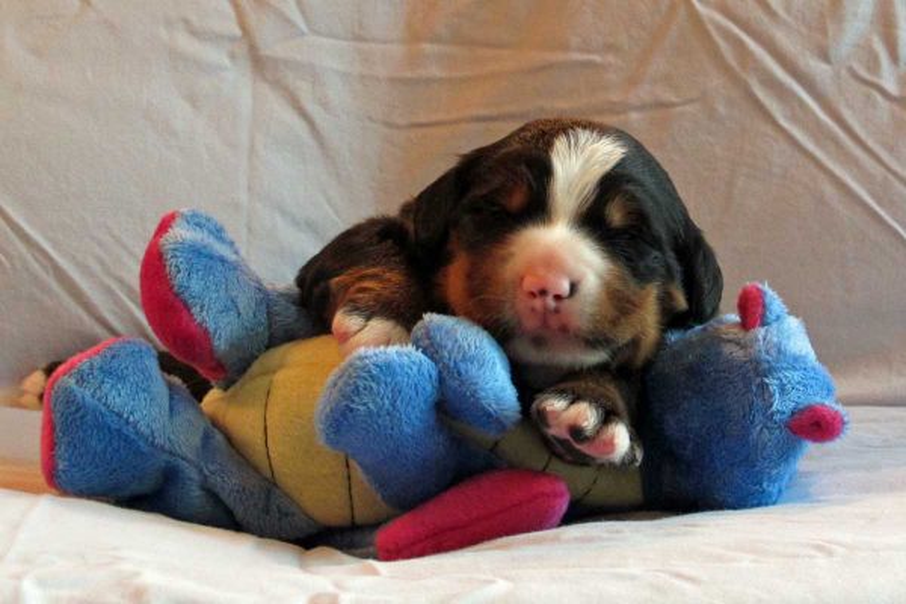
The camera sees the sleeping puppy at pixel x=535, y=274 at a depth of 58.3 cm.
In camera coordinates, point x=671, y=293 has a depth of 64.4 cm.
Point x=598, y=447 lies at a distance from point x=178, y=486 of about 15.6 cm.
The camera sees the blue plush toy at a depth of 55.7 cm.
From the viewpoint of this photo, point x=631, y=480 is 60.7 cm away.
